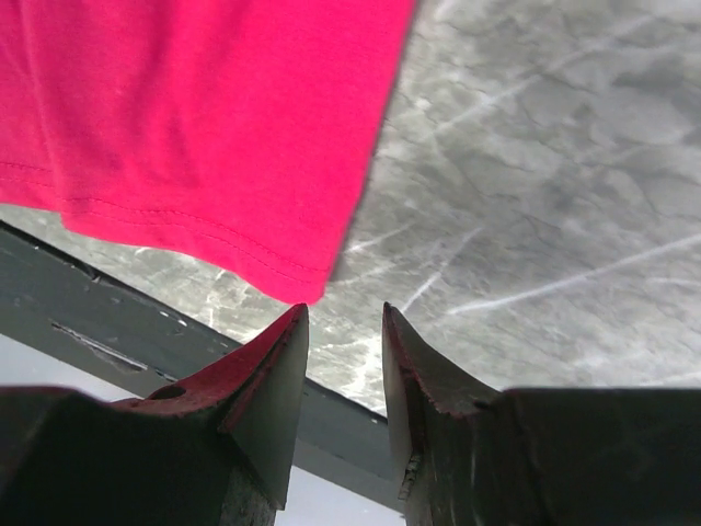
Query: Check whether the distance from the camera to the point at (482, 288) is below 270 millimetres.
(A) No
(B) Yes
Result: B
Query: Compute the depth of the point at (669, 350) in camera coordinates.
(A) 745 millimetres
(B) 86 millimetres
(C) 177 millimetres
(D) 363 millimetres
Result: C
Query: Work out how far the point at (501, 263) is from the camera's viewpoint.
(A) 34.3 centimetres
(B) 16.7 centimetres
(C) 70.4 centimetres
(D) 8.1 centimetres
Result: B
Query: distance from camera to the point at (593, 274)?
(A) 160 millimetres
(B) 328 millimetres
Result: A
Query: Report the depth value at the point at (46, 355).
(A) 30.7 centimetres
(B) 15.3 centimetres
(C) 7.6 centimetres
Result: A
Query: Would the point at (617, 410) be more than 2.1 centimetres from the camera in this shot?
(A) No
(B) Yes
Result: B
